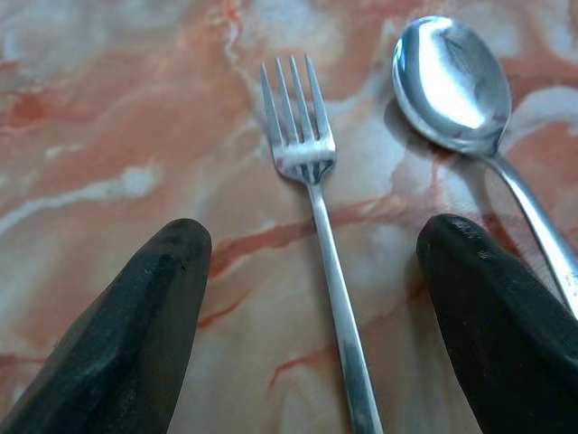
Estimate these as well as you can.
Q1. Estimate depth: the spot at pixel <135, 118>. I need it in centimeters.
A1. 16.6 cm

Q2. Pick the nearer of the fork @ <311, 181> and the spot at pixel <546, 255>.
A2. the spot at pixel <546, 255>

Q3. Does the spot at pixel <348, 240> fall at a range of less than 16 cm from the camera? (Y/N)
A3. Y

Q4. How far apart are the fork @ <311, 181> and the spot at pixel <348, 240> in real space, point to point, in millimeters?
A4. 26 mm

